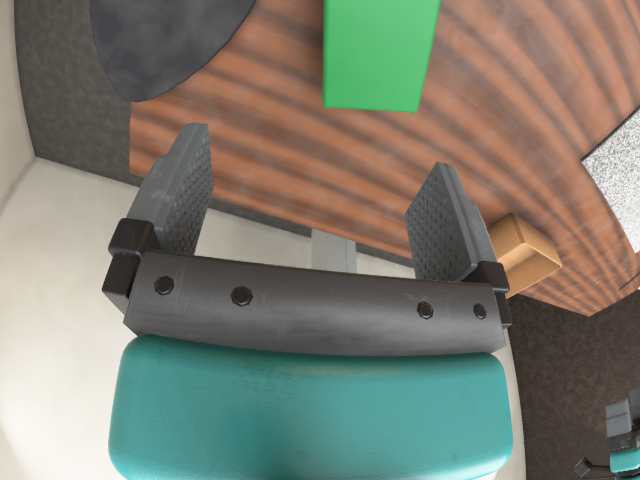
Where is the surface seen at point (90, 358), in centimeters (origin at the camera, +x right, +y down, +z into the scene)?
(-92.5, 47.8, 90.5)

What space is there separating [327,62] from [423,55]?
0.071 m

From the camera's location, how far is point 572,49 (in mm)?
185

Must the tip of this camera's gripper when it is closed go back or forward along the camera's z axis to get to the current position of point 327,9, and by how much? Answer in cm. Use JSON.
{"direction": "forward", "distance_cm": 3.2}

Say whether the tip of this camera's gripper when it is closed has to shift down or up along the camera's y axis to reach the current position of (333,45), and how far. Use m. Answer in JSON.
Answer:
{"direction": "up", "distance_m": 0.108}

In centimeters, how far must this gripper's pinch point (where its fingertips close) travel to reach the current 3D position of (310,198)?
26.3

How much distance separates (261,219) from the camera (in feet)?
5.365

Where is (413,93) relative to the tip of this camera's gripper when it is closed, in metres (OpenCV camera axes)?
(0.074, -0.087, 0.084)

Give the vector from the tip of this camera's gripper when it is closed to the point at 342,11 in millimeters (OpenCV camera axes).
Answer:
(15, -123, 33)

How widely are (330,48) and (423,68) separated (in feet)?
0.234

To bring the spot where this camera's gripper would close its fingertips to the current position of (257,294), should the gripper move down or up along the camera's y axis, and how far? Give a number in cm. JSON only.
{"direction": "down", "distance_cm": 4.1}

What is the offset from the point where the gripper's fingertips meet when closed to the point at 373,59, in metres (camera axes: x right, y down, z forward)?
(0.039, -0.102, 0.063)

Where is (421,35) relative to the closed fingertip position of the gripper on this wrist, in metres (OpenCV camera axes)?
(0.072, -0.116, 0.043)

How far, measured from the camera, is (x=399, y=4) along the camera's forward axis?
15.4cm

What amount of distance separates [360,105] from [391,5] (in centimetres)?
8.6

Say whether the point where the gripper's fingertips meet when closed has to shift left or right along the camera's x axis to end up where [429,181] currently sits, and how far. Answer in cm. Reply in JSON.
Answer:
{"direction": "right", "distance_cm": 4.8}

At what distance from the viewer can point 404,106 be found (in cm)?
22.3

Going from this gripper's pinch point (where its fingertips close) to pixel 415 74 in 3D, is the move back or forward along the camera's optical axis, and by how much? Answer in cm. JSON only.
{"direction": "forward", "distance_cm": 7.0}

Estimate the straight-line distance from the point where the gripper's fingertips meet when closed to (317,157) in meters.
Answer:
0.215

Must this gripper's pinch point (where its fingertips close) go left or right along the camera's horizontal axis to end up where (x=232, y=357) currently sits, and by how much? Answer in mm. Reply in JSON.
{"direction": "left", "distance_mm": 17}
